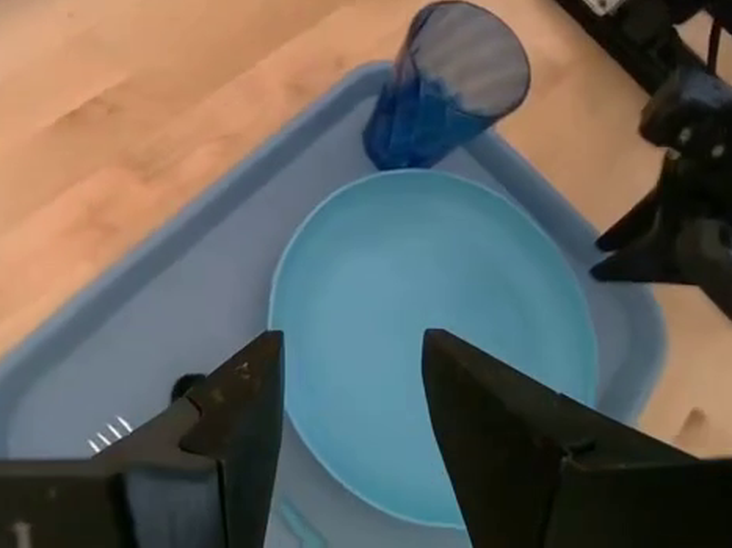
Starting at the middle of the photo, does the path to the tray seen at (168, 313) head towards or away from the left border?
Towards

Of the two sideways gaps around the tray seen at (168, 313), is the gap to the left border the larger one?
No

